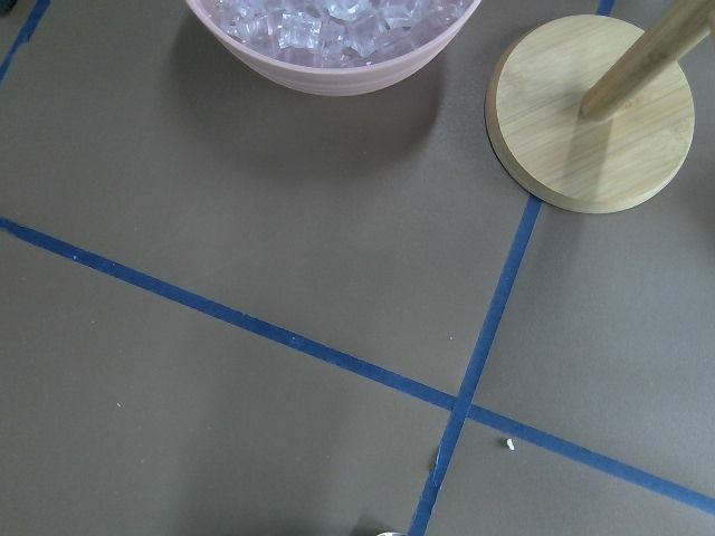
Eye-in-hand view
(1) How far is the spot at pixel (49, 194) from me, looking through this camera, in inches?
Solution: ~14.5 in
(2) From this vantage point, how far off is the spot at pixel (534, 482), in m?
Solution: ~0.343 m
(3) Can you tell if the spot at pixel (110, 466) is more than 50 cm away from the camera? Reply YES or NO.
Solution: NO
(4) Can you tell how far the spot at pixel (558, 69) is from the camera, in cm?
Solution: ~37.6 cm
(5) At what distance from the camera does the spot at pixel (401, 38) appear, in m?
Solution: ~0.330 m
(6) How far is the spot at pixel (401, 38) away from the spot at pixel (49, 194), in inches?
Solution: ~10.6 in
